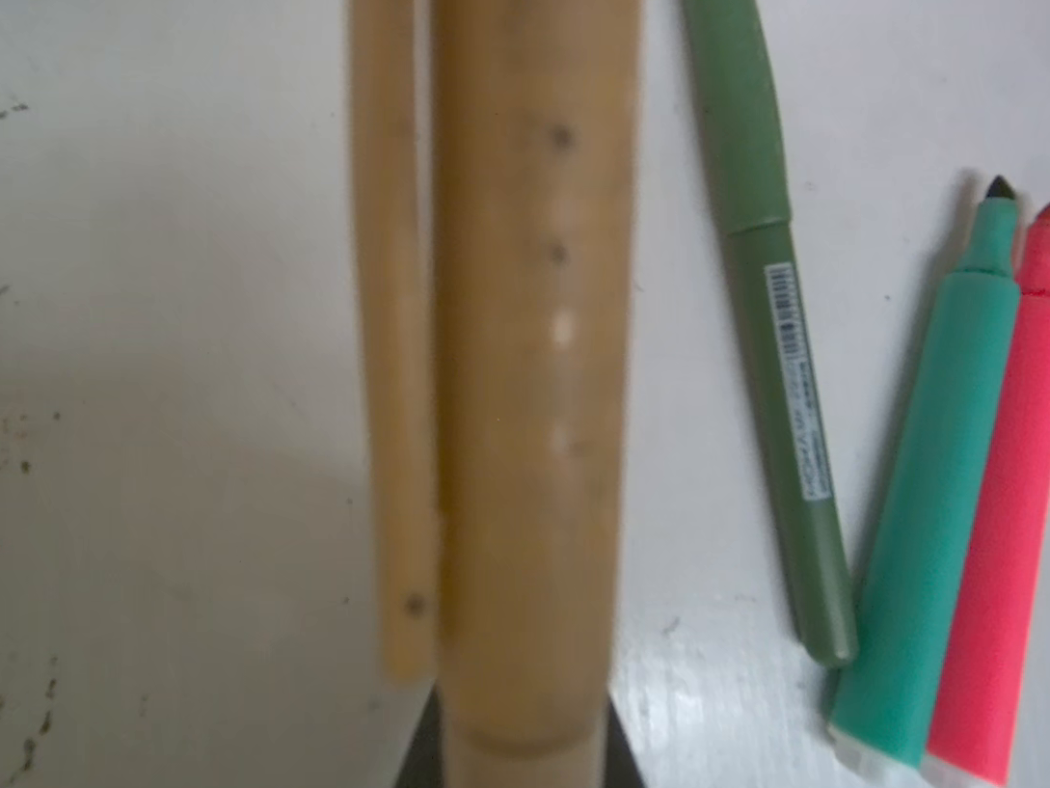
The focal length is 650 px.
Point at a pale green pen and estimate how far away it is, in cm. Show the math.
Pixel: (923, 534)
Edges: (865, 776), (1011, 191)
Size in pixels = √((1011 − 865)² + (776 − 191)²) = 603 px
Physical size ≈ 11.8 cm
Distance from the camera = focal length × physical size / size in pixels = 650 × 11.8 / 603 = 12.7 cm
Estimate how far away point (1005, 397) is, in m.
0.14
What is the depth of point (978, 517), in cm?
13.5
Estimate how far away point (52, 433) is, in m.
0.10
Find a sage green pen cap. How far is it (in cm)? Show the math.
Pixel: (737, 95)
Edges: (695, 85), (770, 73)
Size in pixels = √((770 − 695)² + (85 − 73)²) = 76 px
Physical size ≈ 1.5 cm
Distance from the camera = focal length × physical size / size in pixels = 650 × 1.5 / 76 = 12.8 cm
